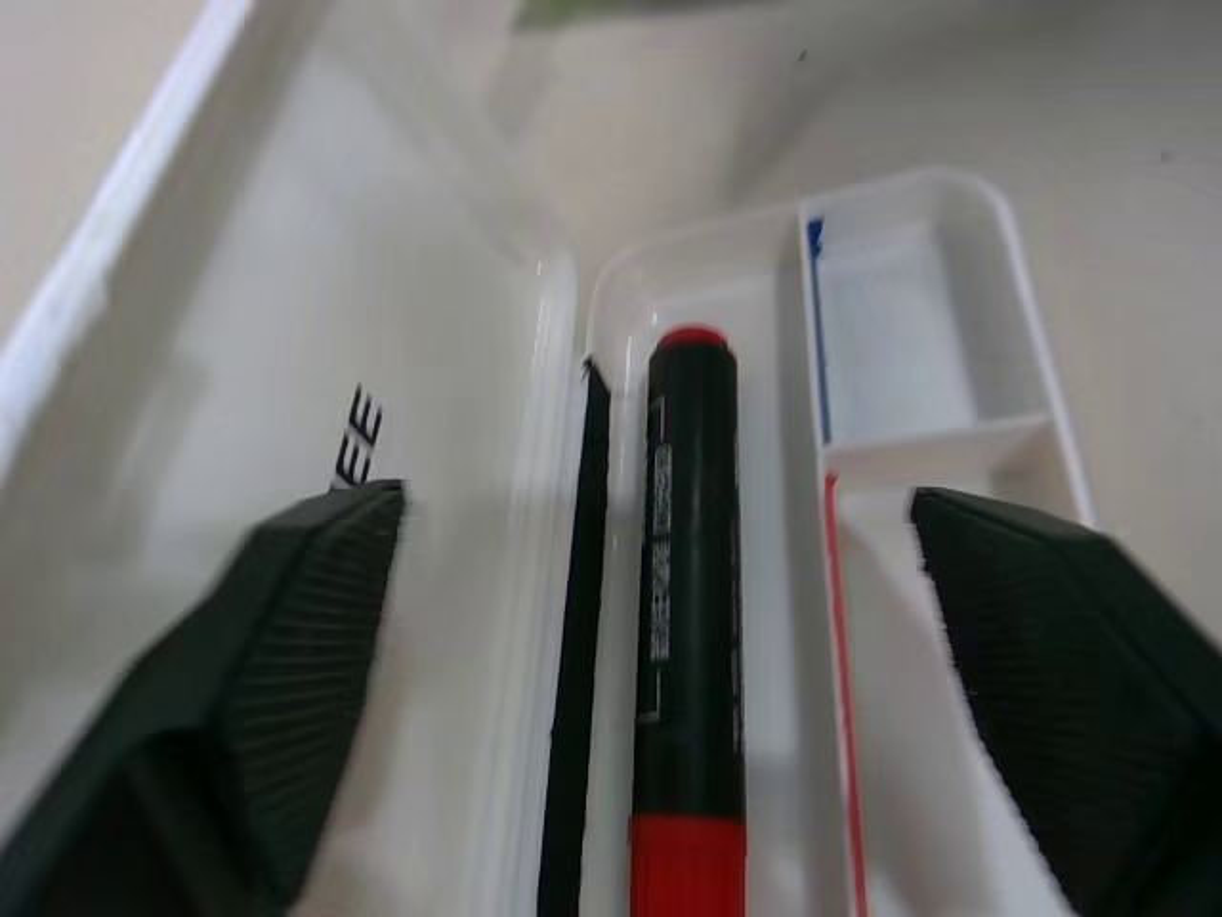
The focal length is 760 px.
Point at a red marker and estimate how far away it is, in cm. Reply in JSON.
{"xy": [688, 629], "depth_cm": 14.4}
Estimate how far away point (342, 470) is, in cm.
11.8
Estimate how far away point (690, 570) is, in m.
0.149
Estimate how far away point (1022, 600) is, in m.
0.076
